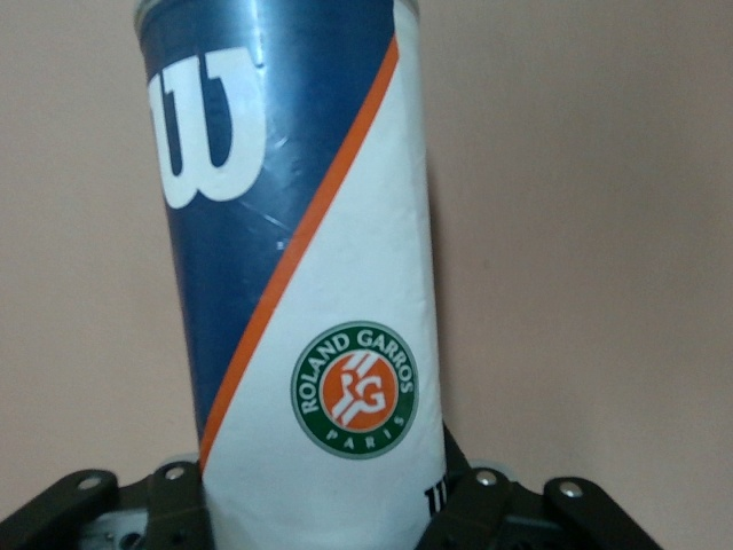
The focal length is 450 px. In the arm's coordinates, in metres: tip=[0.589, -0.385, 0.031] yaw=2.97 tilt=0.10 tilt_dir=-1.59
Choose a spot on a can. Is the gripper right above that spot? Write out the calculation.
Can: at (302, 275)
Spot straight below the gripper: (342, 447)
Error right in the picture ~ -0.001 m
Error up in the picture ~ 0.063 m
Picture right, in the arm's axes = (cos(yaw), sin(yaw)) = (cos(2.97), sin(2.97)) = (-0.985, 0.171)
Picture up, in the arm's axes = (-sin(yaw), cos(yaw)) = (-0.171, -0.985)
Move = error right * picture right + error up * picture up = -0.001 * (-0.985, 0.171) + 0.063 * (-0.171, -0.985) = (-0.010, -0.062) m
Target = tip + move = (0.589, -0.385) + (-0.010, -0.062) = (0.579, -0.447) m
Distance to move = sqrt((-0.010)**2 + (-0.062)**2) = 0.063 m
Lined up (within 0.02 m)? 0.063 >= 0.02, so no
